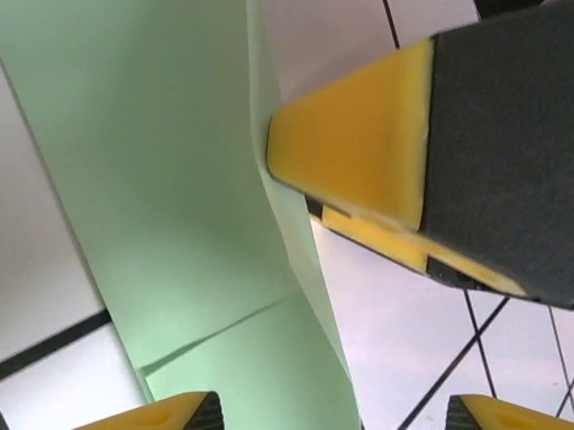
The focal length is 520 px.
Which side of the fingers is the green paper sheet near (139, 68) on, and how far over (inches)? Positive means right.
-2.1
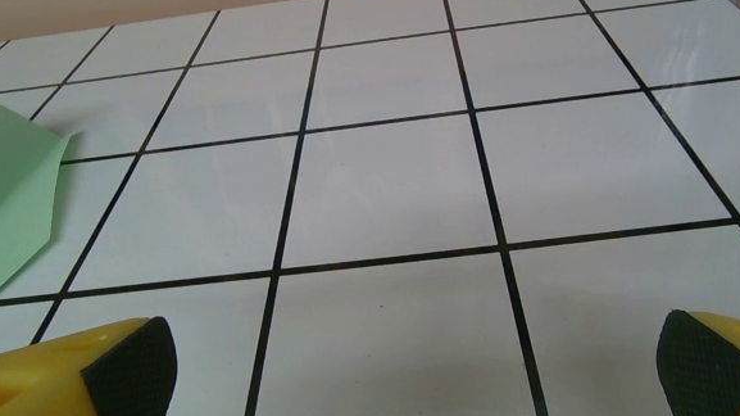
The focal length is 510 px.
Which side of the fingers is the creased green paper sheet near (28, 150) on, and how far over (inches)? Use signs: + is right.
-9.1
